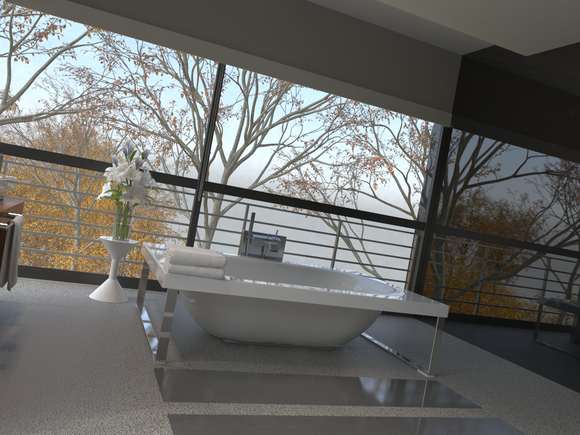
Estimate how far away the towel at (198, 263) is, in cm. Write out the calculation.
Endpoints: (165, 257), (225, 265)
Physical size: about 35.4 cm
Size in the image = sqrt((225 - 165)^2 + (265 - 257)^2) = 61 px
Focal length: about 500 px
Depth = focal length * physical size / size in the image = 500 * 35.4 / 61 = 290.2 cm
